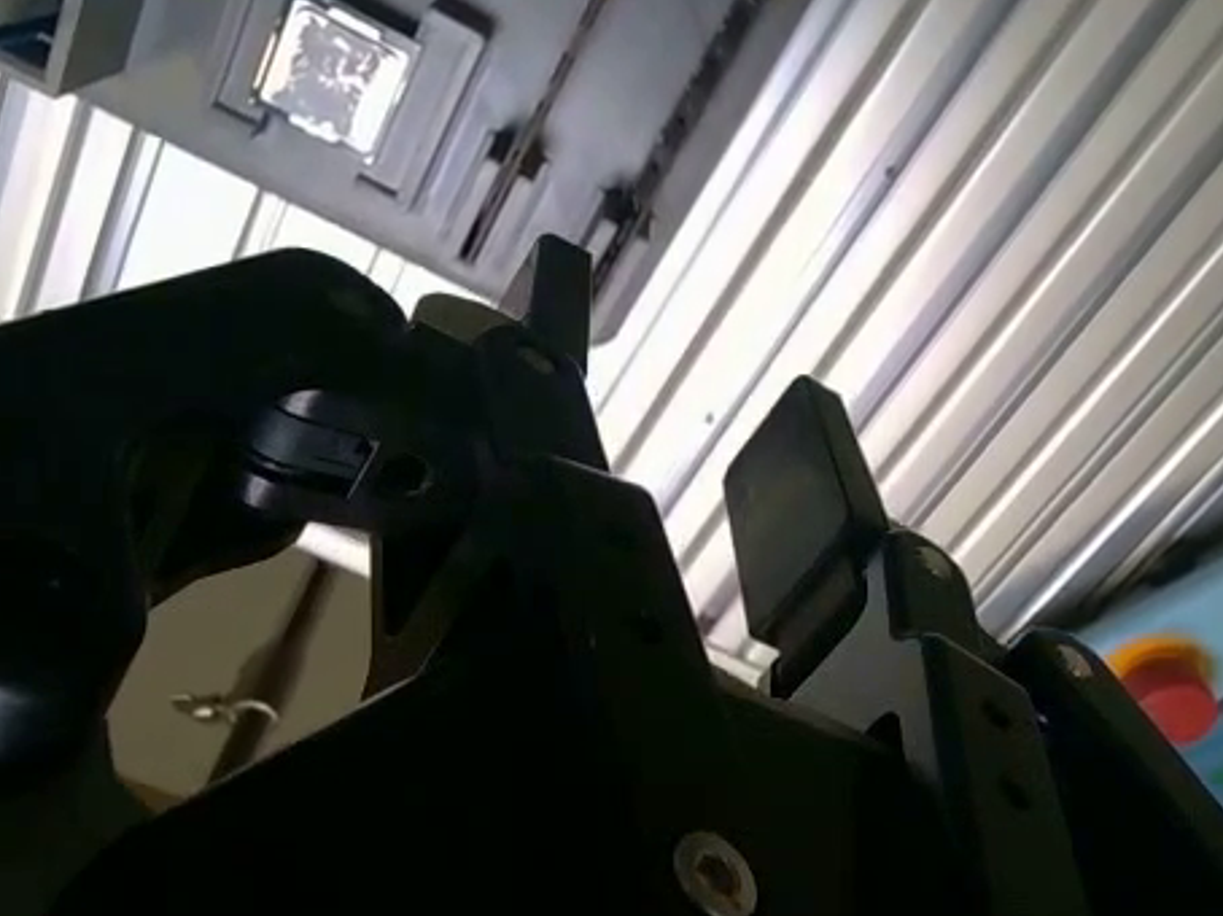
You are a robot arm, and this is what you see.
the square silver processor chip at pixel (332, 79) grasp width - 4 cm
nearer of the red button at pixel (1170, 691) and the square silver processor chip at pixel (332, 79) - The square silver processor chip
